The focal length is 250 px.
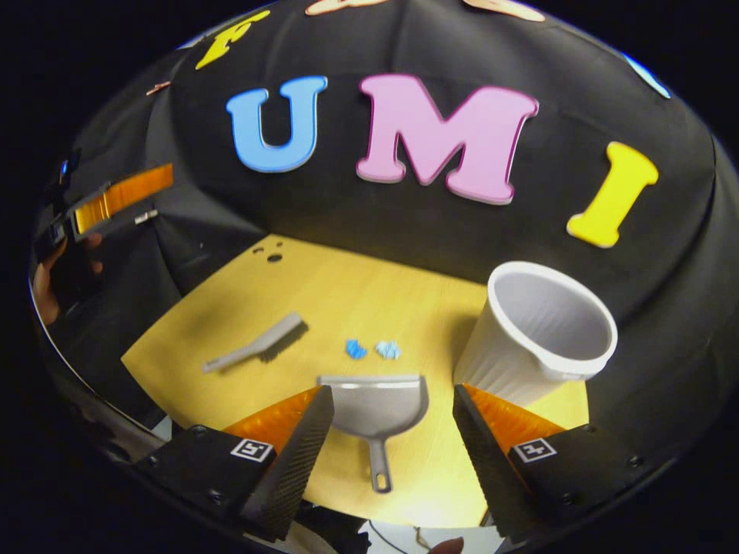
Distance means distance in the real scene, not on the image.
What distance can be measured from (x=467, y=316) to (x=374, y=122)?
0.596 meters

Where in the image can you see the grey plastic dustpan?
(376, 405)

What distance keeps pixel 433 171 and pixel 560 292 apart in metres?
0.390

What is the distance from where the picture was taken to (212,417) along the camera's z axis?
1.061 ft

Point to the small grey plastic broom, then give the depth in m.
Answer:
(259, 344), 0.437 m

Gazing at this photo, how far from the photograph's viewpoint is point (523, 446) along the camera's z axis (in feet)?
0.190

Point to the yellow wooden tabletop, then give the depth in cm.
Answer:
(329, 285), 70.4 cm

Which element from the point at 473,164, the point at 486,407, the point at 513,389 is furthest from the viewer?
the point at 473,164

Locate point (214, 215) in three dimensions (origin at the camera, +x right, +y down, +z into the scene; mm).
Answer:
(-587, -264, 765)

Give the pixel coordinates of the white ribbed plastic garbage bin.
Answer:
(540, 339)

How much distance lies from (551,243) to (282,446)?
65.3 centimetres

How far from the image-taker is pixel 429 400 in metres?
0.405

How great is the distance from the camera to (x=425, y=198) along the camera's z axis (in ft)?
1.827

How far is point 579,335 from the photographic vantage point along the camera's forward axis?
1.001 feet

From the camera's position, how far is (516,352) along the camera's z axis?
24.8 centimetres

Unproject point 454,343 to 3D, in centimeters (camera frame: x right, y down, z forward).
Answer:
(19.8, 17.8, 53.5)

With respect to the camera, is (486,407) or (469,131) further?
(469,131)

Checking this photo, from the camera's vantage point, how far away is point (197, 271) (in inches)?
29.91

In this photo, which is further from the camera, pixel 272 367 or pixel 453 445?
pixel 272 367

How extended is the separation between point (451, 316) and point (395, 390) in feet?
0.944

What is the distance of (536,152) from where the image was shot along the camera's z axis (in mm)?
351
